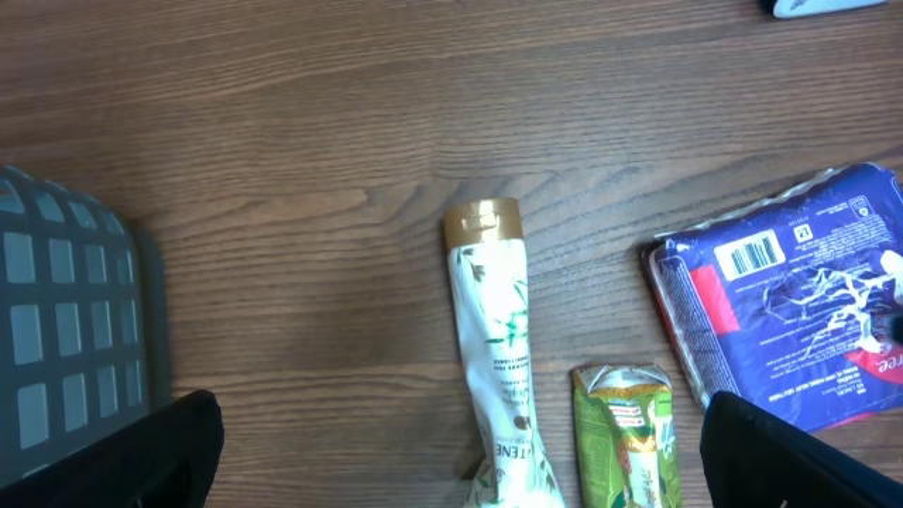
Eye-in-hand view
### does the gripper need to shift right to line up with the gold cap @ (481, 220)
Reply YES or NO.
YES

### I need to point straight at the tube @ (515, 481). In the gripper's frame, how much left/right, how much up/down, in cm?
3.5 cm right; 14.7 cm down

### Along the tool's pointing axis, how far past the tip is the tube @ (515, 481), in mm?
98 mm

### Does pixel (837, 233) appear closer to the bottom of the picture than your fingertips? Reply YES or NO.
NO

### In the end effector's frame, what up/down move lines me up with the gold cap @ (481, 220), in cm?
2.7 cm down

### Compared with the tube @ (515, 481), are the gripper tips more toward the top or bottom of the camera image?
top

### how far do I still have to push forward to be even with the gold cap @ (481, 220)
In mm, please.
179 mm

